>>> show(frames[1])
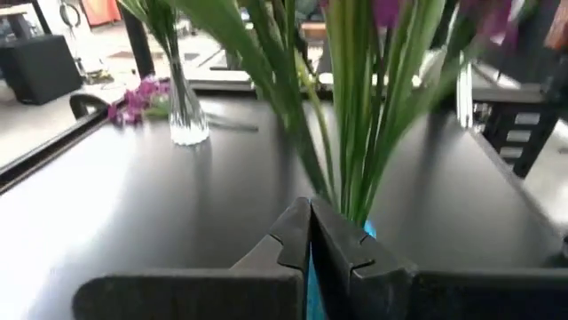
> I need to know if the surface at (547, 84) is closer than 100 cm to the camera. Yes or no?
yes
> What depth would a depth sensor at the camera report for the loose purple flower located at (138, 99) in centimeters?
about 62.9 cm
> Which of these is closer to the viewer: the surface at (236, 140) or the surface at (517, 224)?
the surface at (517, 224)
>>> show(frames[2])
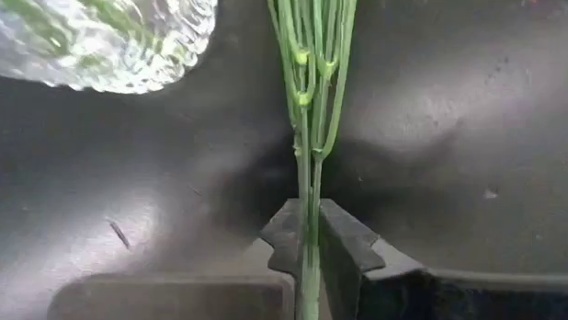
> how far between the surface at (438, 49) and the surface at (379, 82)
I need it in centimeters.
about 2.4 cm
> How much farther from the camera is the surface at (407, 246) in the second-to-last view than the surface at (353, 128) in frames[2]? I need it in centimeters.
20.8 cm
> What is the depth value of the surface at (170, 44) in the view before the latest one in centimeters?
about 43.3 cm
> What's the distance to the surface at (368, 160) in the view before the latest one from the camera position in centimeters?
about 12.6 cm
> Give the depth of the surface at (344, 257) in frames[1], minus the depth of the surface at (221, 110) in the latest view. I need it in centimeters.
-4.4 cm
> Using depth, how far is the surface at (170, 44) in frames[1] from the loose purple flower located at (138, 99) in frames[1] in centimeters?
about 25.1 cm
